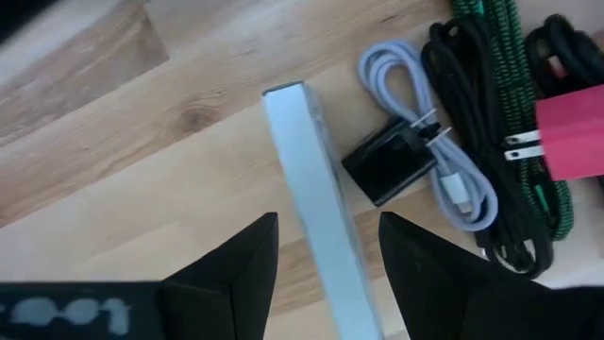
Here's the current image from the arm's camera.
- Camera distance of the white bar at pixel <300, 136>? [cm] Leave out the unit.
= 9.7
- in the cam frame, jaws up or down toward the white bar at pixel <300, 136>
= up
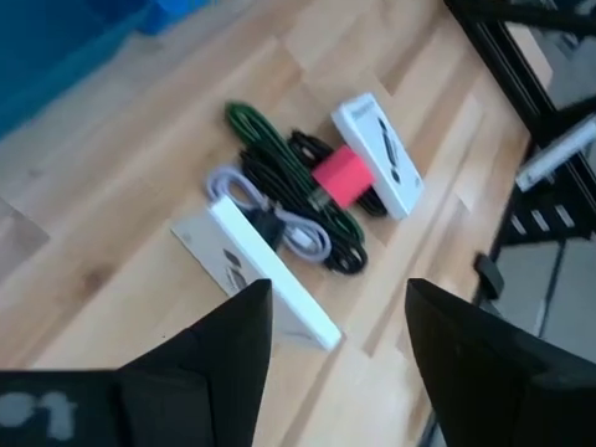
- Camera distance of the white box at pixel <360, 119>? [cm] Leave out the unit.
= 37.2
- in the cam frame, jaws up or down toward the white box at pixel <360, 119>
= up
